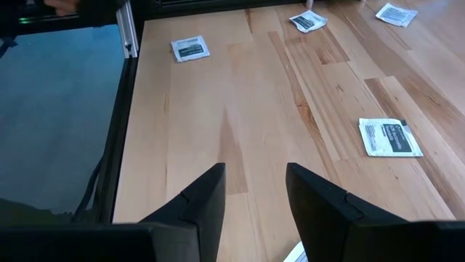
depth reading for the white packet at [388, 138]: 26.1 cm
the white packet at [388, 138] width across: 5.6 cm
